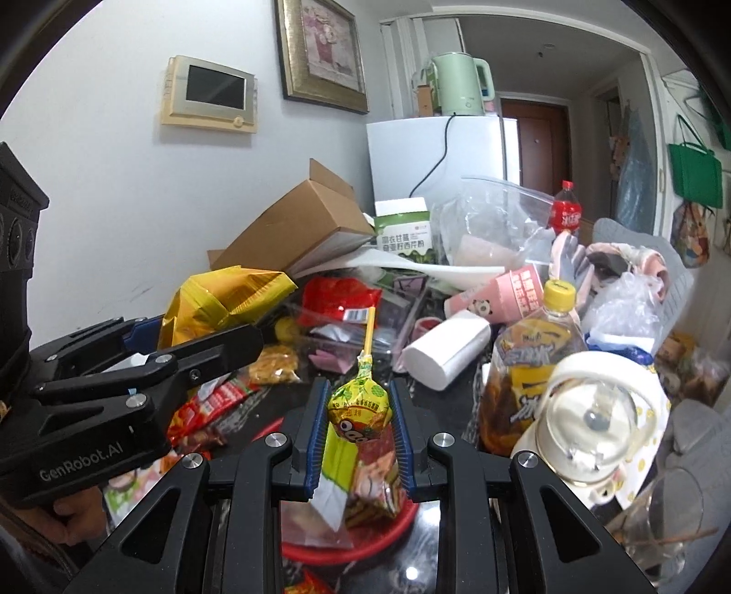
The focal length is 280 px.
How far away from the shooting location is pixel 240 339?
11.2 cm

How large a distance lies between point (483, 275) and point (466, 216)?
15.1 cm

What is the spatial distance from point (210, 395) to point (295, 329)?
0.606 feet

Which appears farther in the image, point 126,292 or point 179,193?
point 179,193

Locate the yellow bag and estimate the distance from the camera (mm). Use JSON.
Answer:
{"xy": [219, 302], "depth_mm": 111}

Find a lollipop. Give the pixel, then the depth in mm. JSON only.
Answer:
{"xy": [361, 407], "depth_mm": 103}

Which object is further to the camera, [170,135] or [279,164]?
[279,164]

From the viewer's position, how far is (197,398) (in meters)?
0.37

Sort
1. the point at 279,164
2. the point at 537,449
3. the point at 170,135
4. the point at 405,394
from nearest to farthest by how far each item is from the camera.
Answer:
1. the point at 405,394
2. the point at 537,449
3. the point at 170,135
4. the point at 279,164

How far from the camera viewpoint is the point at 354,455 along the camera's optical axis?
26.4 centimetres

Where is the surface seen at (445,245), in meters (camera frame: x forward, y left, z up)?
(0.586, -0.187, 0.146)

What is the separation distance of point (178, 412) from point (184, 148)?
1.469 feet

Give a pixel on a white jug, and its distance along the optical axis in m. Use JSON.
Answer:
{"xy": [590, 425], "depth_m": 0.121}

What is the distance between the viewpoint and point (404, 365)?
16.25 inches

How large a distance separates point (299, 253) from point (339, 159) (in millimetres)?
621

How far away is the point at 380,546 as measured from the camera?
0.16 m

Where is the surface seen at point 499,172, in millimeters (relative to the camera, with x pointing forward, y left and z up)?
(724, -435, 438)

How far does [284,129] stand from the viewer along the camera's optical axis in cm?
58.9

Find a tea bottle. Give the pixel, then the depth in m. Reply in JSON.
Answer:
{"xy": [530, 357], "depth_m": 0.203}

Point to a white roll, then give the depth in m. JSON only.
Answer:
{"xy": [448, 352], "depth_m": 0.362}

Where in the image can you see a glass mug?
(658, 517)

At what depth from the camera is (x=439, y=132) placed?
0.72 m

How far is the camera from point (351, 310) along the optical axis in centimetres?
45.6
